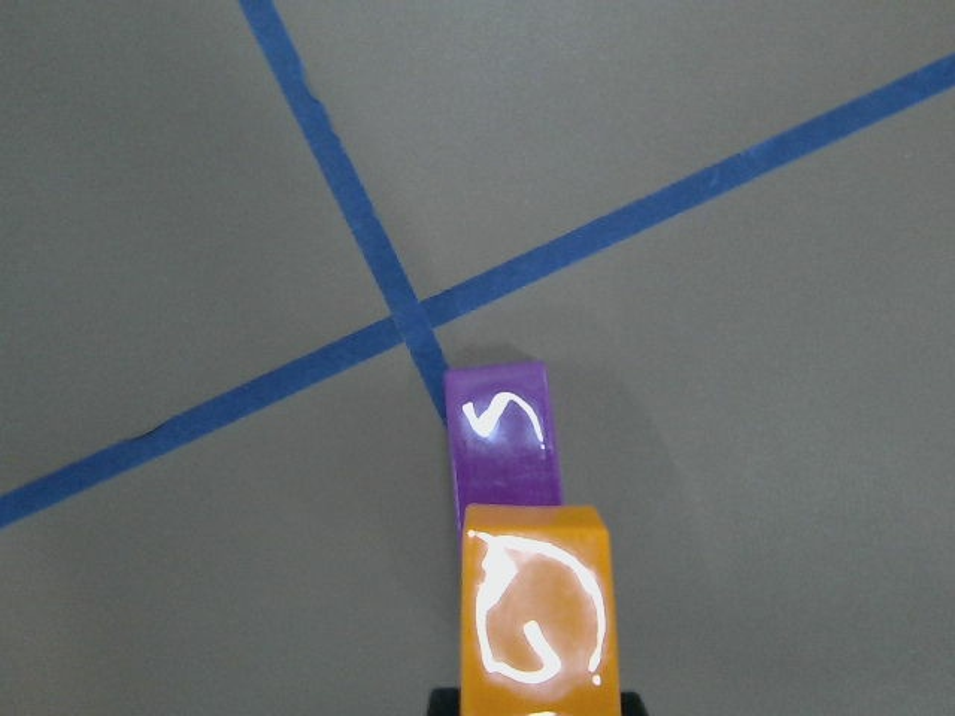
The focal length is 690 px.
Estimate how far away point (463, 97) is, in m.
0.225
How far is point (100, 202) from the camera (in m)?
0.227
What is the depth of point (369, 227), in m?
0.227
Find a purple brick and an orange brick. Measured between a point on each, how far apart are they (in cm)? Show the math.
Purple brick: pixel (503, 442), depth ≈ 19.9 cm
Orange brick: pixel (534, 612), depth ≈ 14.3 cm
Difference in the image plane ≈ 2.9 cm
Depth difference = 19.9 - 14.3 = 5.6 cm
Straight-line distance = √(difference in the image plane² + depth difference²) = √(2.9² + 5.6²) = 6.3 cm
